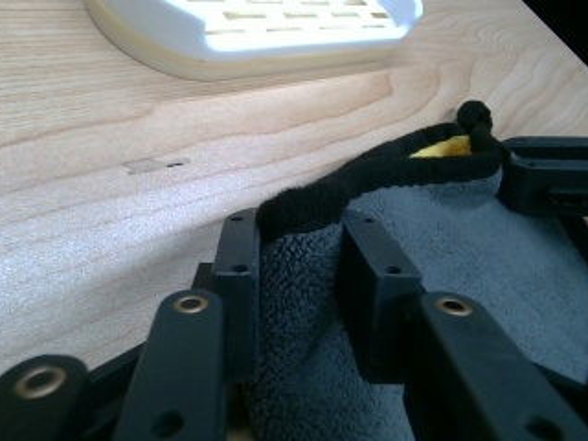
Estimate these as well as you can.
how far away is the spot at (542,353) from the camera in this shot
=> 14.3cm
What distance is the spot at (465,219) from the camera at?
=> 17.0cm
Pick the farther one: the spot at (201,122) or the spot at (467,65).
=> the spot at (467,65)
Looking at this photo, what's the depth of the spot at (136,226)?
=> 10.2cm
